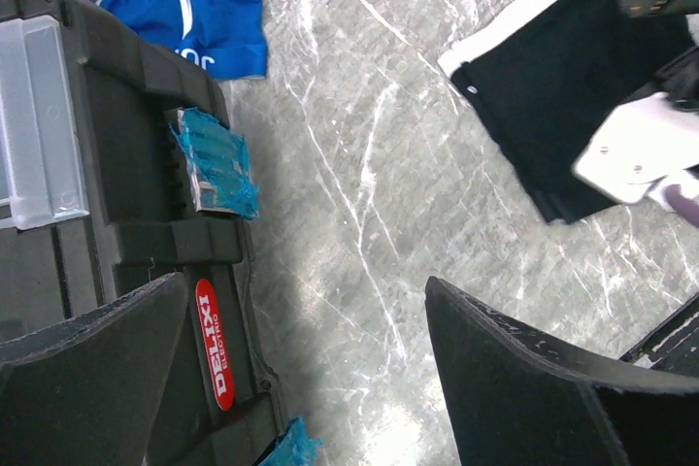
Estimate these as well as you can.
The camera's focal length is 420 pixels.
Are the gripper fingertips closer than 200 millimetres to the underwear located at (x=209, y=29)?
no
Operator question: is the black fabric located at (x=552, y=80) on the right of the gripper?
yes
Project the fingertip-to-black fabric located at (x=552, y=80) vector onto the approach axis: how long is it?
258 millimetres.
